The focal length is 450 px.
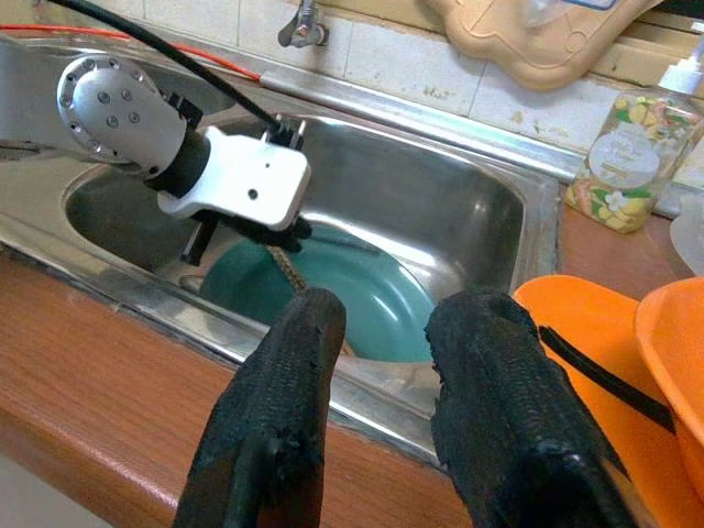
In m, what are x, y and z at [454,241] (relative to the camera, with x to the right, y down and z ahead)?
(0.128, -0.023, 0.547)

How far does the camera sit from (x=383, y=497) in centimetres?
17.6

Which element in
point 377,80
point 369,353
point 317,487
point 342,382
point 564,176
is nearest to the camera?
point 317,487

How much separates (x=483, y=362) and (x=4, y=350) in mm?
222

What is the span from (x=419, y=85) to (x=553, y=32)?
17.6 cm

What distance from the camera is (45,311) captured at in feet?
0.73

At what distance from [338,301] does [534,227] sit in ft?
1.17

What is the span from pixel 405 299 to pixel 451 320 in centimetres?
37.1

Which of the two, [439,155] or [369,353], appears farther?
[439,155]

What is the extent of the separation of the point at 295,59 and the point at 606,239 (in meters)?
0.50

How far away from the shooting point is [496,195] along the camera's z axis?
1.622 ft

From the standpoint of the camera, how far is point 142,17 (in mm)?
764

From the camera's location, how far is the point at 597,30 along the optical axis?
0.49m

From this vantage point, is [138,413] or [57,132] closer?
[138,413]

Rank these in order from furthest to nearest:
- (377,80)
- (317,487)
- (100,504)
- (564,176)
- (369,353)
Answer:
(377,80) > (564,176) > (369,353) > (100,504) > (317,487)

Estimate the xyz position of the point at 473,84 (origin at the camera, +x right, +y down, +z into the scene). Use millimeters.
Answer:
(161, -232, 581)

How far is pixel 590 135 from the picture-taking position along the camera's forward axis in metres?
0.55

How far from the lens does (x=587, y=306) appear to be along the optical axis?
28.8 cm

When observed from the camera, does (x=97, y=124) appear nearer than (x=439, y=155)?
Yes

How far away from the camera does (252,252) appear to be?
0.44 meters

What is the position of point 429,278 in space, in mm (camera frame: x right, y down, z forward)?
(96, 23, 546)

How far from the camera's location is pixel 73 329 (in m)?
0.22

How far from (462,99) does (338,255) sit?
292mm
